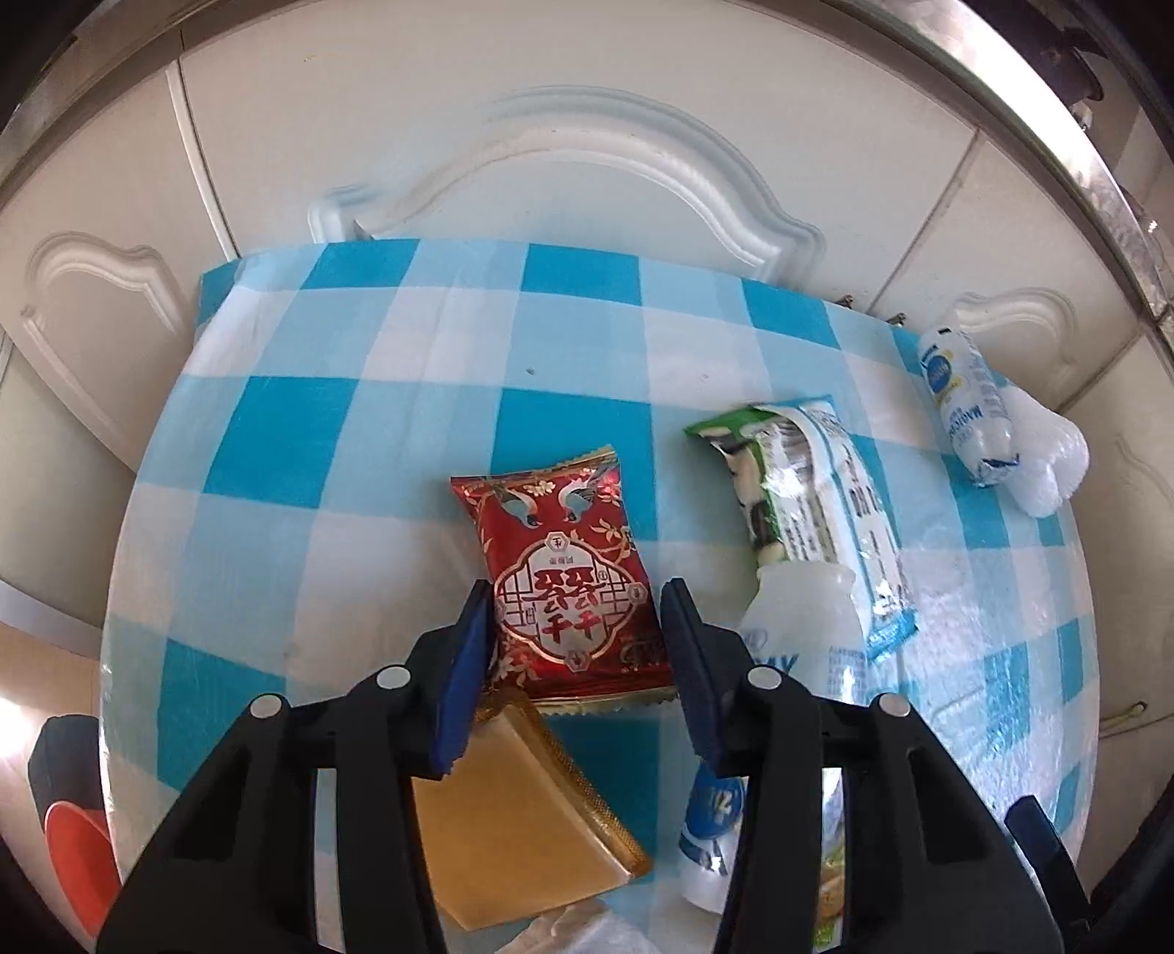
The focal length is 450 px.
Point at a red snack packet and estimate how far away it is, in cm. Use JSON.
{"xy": [566, 588], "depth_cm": 10.8}
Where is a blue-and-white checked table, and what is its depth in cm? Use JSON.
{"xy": [353, 434], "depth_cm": 14.6}
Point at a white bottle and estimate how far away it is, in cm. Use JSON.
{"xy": [786, 654], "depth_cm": 9.3}
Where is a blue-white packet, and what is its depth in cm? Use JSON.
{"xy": [830, 507], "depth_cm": 13.9}
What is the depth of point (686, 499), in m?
0.152
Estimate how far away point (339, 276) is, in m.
0.183
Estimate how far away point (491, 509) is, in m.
0.123
